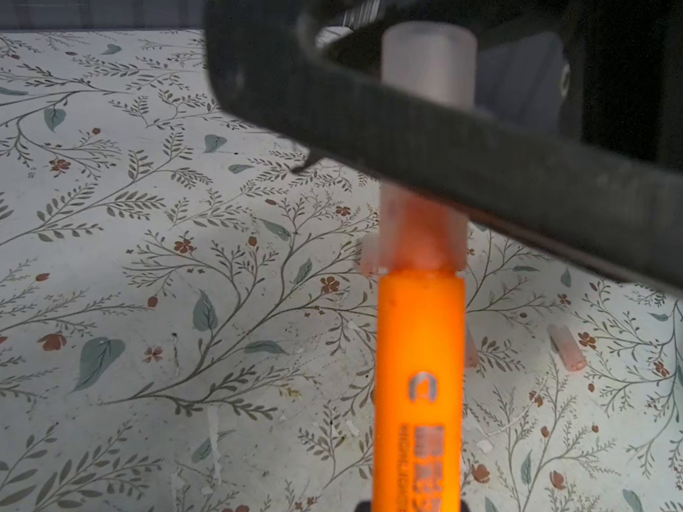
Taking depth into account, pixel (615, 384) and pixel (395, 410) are 35 cm apart.
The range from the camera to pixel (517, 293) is 37 cm.
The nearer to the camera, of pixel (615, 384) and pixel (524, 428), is pixel (524, 428).
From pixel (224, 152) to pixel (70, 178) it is 12 cm.
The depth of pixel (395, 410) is 6 cm.
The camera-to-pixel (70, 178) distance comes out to 35 cm.
